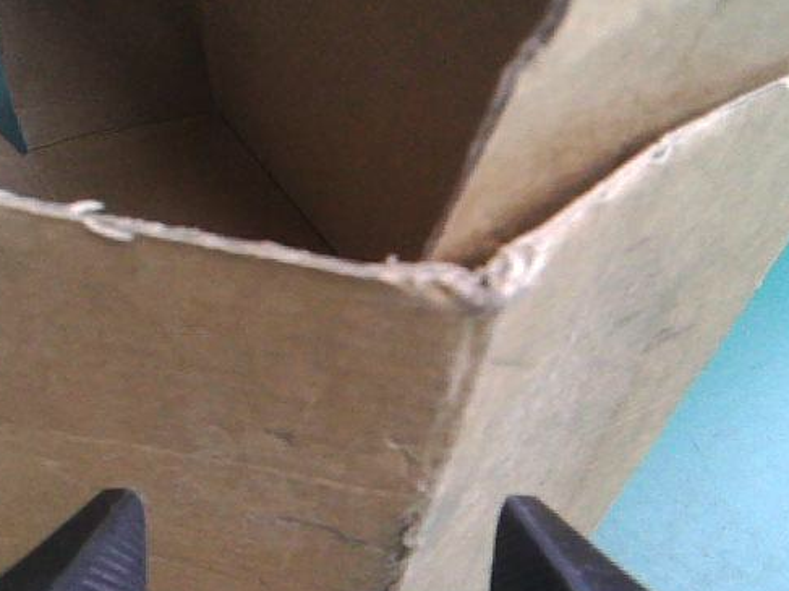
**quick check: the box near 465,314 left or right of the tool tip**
Compared with the jaws, the box near 465,314 is off to the right.

